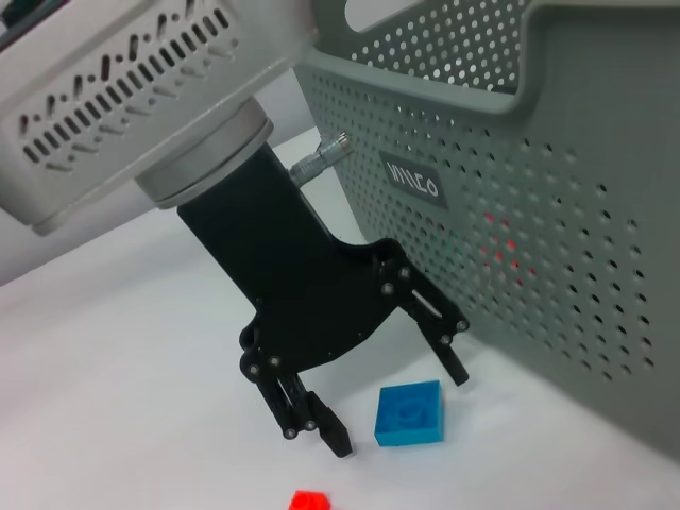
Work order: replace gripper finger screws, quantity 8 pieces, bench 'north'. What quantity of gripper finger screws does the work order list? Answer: The work order lists 8 pieces.
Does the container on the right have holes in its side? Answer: Yes, its side is covered in small holes.
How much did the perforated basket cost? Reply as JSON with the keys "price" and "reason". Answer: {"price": null, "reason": "The photo doesn't show what it cost."}
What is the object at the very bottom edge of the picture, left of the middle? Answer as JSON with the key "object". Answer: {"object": "a small red piece, partly cut off by the edge of the picture"}
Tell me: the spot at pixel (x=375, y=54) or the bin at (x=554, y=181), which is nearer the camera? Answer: The bin at (x=554, y=181)
